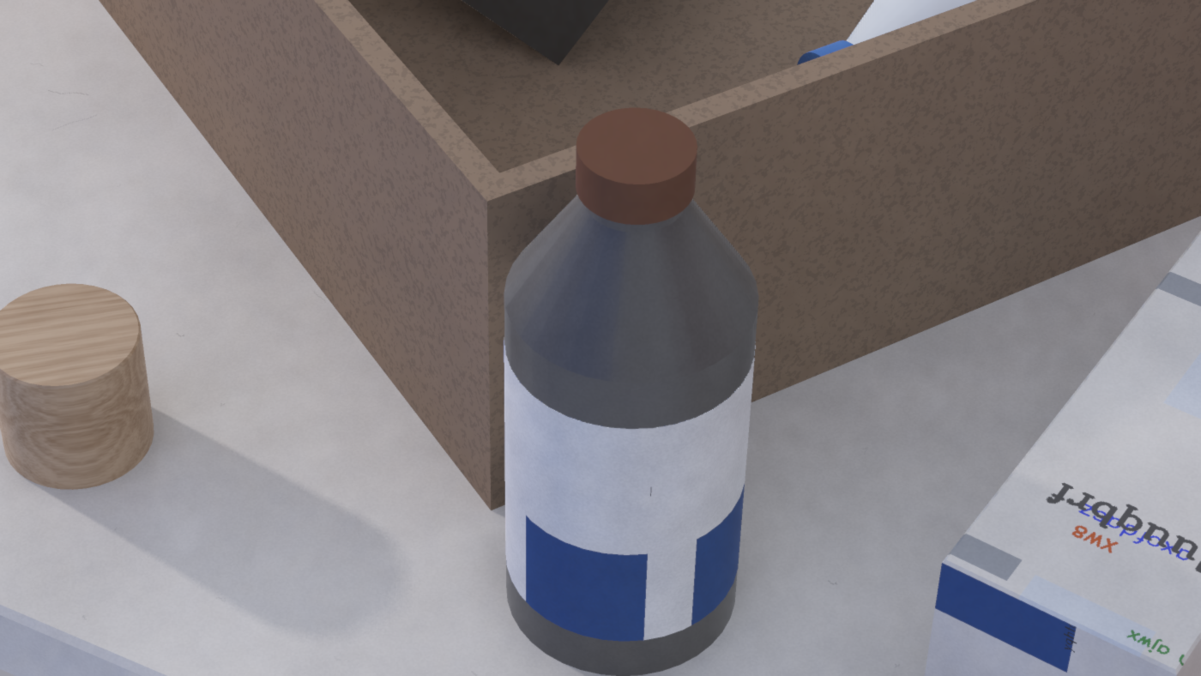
### Judging from the image, how far is the cylinder at column 73, row 386 from the bottle at column 627, row 409?
0.182 meters.

### what is distance of the cylinder at column 73, row 386 to the camera
0.793 meters.

### Determine the distance from the surface at column 936, row 118 to the surface at column 994, row 565.
0.165 meters.

